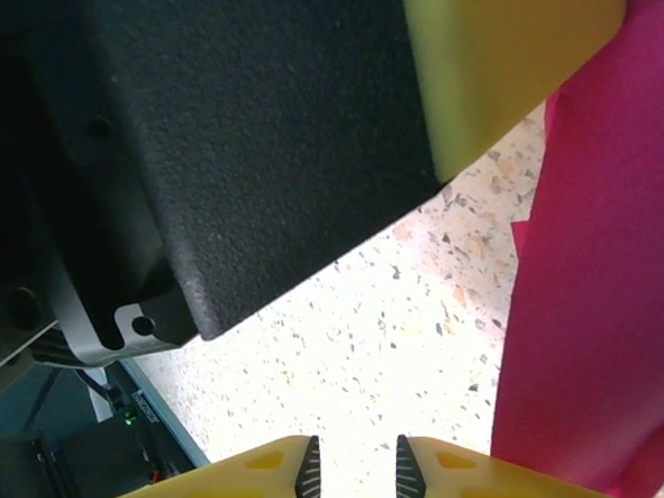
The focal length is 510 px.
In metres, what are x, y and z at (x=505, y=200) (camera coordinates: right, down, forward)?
(0.032, -0.009, 0.095)

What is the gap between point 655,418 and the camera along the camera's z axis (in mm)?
79

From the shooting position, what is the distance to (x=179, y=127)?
53 millimetres

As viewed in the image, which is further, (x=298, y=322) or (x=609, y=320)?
(x=298, y=322)

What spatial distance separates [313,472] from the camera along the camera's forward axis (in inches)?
3.21

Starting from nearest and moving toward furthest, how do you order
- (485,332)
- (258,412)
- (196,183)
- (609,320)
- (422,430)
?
1. (196,183)
2. (609,320)
3. (485,332)
4. (422,430)
5. (258,412)

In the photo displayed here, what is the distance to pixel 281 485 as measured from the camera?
6.8 centimetres

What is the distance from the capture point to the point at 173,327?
6.9cm

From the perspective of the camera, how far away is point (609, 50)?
72 mm

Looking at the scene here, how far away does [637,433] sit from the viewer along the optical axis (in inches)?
3.21

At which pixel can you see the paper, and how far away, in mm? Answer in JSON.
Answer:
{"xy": [637, 279], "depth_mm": 75}

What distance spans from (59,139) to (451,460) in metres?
0.070

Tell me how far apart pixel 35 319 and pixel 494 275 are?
80mm

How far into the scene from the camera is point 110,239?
0.230ft

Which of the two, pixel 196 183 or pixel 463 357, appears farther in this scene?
pixel 463 357

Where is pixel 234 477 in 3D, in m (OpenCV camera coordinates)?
(-0.014, 0.032, 0.071)

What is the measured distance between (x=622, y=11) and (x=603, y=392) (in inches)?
2.28

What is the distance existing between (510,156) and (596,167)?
0.056ft
